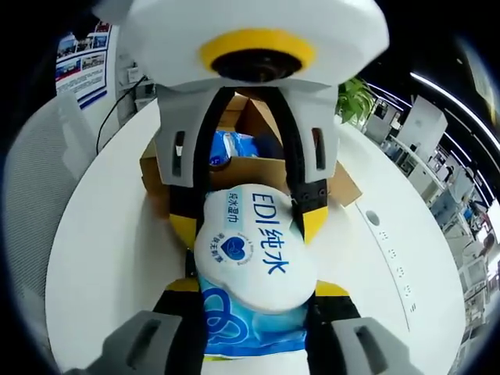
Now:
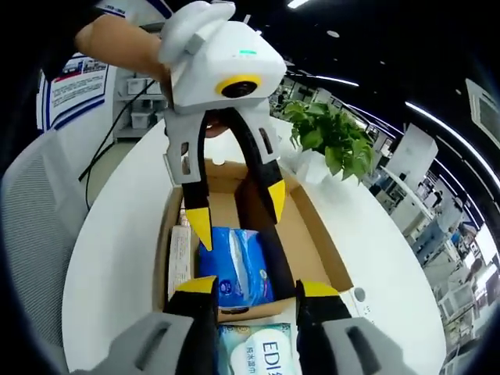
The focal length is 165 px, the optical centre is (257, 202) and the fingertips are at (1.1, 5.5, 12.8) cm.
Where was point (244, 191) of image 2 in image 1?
[244, 117]
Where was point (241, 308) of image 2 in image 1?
[223, 164]
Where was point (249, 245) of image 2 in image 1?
[243, 143]
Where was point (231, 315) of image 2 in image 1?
[214, 172]
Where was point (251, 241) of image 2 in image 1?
[246, 141]
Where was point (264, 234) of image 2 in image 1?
[260, 138]
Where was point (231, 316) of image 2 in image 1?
[214, 173]
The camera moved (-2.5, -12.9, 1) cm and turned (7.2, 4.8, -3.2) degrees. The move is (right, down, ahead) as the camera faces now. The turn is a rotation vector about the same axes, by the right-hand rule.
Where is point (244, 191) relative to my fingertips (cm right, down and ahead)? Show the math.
Match in image 1: (244, 117)
Lens distortion: too large to triangulate
Depth by eye ≈ 37.4 cm
Right of the camera = (x − centre x) × depth ÷ focal length = (244 − 257) × 37.4 ÷ 165 = -2.9 cm
Down from the camera = (y − centre y) × depth ÷ focal length = (191 − 202) × 37.4 ÷ 165 = -2.5 cm
From the fingertips = (right, down, depth) − fingertips = (-2.9, -2.5, 37.4) − (1.1, 5.5, 12.8) = (-4.0, -8.0, 24.6) cm
Between the fingers? no
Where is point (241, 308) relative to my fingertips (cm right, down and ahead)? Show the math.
Match in image 1: (223, 164)
Lens distortion: too large to triangulate
Depth by eye ≈ 14.3 cm
Right of the camera ≈ -1.7 cm
Down from the camera ≈ 10.9 cm
From the fingertips = (right, down, depth) − fingertips = (-1.7, 10.9, 14.3) − (1.1, 5.5, 12.8) = (-2.8, 5.4, 1.5) cm
Between the fingers? no
